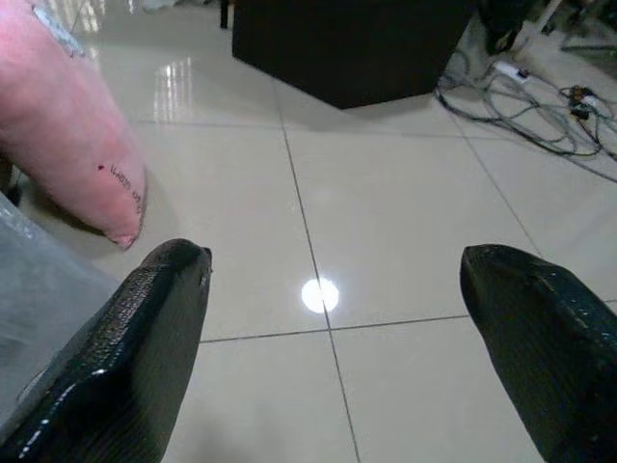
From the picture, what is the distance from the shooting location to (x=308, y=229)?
811mm

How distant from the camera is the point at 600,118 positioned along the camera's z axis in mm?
1313

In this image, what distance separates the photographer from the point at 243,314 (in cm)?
67.1

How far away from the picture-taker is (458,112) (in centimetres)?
118.4

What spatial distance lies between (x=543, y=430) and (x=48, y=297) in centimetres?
50.3

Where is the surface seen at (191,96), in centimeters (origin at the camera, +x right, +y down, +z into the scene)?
(-29.4, -33.4, 98.8)

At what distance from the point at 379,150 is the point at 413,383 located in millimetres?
568

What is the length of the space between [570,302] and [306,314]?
64.6cm

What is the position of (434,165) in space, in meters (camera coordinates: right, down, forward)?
(0.323, -0.163, 1.001)

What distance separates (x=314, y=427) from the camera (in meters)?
0.59

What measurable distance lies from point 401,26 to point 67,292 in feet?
2.91

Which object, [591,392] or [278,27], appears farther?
[278,27]

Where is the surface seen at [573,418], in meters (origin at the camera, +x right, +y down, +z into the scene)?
(0.043, 0.030, 0.063)

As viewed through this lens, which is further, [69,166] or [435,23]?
[435,23]

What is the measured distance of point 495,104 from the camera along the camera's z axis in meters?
1.24

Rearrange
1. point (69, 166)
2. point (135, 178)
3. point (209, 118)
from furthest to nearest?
1. point (209, 118)
2. point (135, 178)
3. point (69, 166)

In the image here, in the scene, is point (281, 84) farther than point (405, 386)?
Yes

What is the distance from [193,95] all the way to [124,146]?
406 millimetres

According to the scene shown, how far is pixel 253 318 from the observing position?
2.199ft

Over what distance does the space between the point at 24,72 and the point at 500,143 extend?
3.654 feet

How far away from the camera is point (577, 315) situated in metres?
0.06

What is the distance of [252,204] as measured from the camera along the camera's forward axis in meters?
0.82

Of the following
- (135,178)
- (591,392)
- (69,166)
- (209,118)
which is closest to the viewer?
(591,392)
